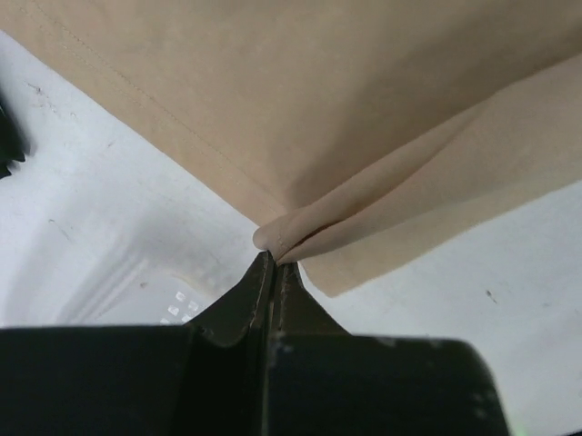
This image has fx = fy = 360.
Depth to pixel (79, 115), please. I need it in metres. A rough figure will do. The camera is 0.20 m from pixel (79, 115).
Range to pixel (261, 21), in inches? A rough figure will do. I'd estimate 6 in.
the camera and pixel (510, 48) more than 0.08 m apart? Yes
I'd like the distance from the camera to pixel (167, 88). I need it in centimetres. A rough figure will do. Maybe 18 cm.
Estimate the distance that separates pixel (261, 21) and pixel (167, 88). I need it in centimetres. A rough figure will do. 6 cm or so.
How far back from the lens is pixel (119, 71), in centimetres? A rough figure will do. 18 cm from the camera.
